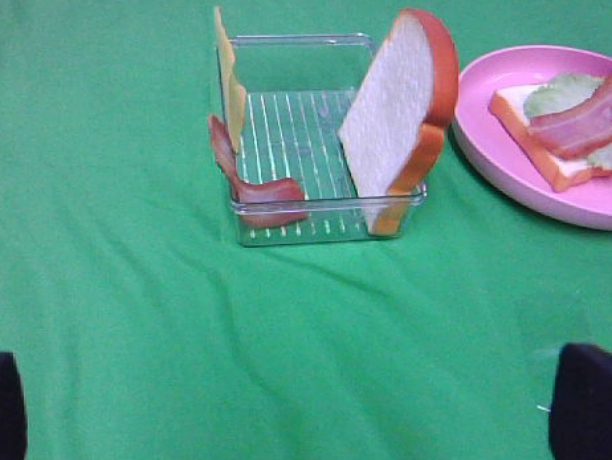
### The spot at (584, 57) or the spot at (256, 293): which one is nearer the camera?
The spot at (256, 293).

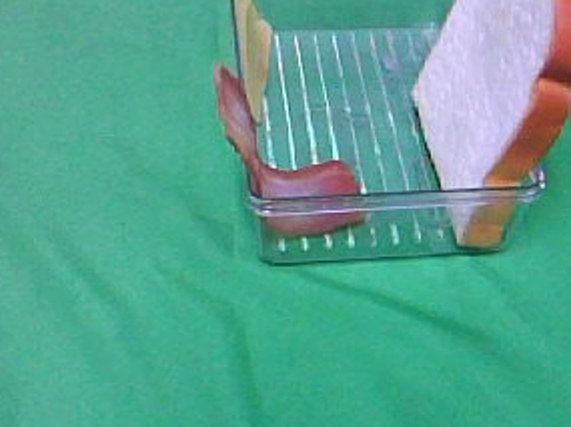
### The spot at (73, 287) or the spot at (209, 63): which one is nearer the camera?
The spot at (73, 287).

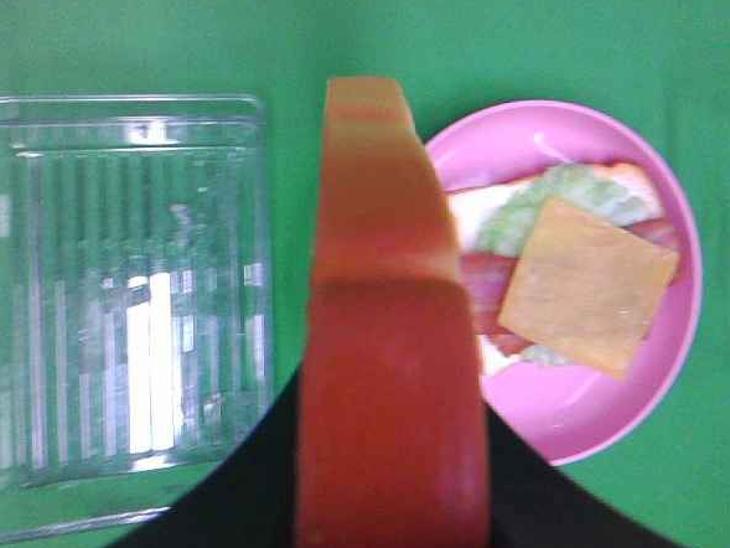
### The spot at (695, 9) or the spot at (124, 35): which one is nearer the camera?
The spot at (124, 35).

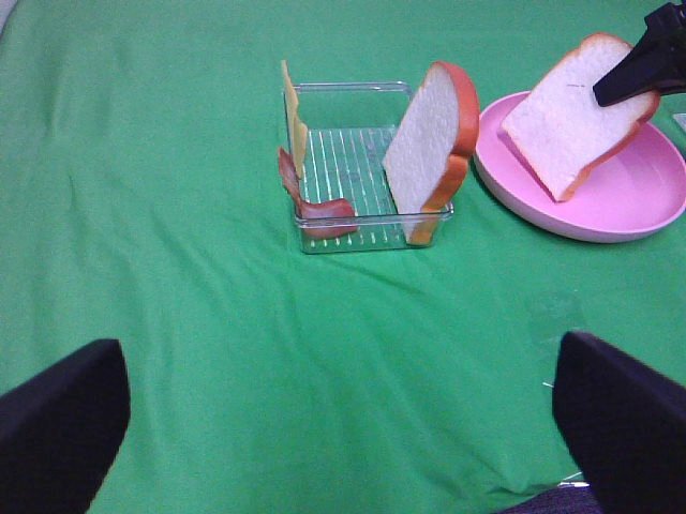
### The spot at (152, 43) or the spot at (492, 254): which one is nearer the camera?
The spot at (492, 254).

